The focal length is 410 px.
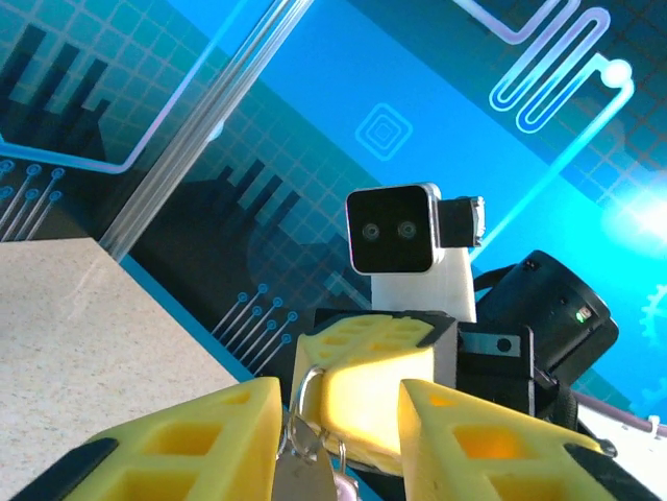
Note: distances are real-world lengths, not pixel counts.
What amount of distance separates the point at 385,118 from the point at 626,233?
0.413m

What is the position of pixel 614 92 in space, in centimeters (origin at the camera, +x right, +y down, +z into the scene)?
(41.7, -23.3, 59.5)

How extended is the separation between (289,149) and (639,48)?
0.549 meters

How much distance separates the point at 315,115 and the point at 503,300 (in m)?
0.541

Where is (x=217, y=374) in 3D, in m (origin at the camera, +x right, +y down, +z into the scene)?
(-0.191, 0.204, 0.664)

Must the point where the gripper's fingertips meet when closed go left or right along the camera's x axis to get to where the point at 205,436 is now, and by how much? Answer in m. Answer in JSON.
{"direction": "left", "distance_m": 0.024}

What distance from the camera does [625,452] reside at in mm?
269

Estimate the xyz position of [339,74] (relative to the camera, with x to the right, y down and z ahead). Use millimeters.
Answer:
(10, -295, 681)

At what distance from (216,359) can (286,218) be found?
0.913 feet

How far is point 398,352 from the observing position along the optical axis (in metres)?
0.125

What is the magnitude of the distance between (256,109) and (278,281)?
0.307 meters

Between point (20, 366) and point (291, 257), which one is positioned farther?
point (291, 257)

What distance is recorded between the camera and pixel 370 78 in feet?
2.201

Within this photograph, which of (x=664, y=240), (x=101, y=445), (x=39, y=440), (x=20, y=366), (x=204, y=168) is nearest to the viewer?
(x=101, y=445)

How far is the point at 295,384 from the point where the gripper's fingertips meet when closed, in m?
0.046

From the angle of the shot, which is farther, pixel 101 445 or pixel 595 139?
pixel 595 139

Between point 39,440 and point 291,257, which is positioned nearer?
point 39,440

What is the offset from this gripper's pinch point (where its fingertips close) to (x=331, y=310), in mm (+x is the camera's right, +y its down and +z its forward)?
(-2, -4, 113)

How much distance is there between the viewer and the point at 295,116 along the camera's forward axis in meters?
0.702

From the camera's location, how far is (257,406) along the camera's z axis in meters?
0.076

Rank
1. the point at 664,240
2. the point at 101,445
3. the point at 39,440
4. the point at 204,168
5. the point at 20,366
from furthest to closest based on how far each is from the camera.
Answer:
1. the point at 204,168
2. the point at 664,240
3. the point at 20,366
4. the point at 39,440
5. the point at 101,445

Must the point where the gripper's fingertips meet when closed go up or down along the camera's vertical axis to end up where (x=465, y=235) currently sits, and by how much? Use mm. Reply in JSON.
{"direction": "up", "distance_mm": 41}

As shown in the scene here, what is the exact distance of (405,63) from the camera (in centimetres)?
65.7

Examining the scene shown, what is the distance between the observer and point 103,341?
1.804 ft

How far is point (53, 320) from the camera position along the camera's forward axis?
518 mm

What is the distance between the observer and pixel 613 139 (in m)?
0.602

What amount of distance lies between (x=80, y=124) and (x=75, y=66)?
0.087 meters
